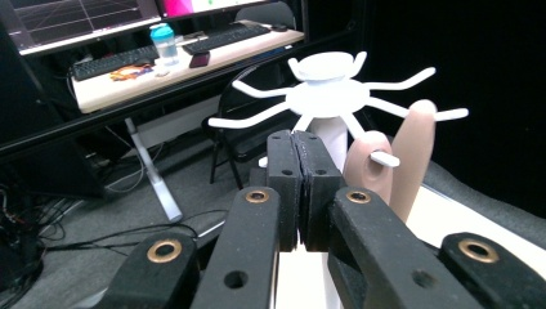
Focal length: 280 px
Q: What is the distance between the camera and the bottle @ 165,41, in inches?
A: 45.3in
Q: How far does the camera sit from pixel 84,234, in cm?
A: 144.7cm
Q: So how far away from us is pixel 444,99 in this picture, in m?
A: 1.246m
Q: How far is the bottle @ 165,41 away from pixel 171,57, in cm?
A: 6.7cm
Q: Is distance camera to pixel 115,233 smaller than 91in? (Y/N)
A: Y
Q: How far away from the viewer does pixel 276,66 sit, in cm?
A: 107.5cm
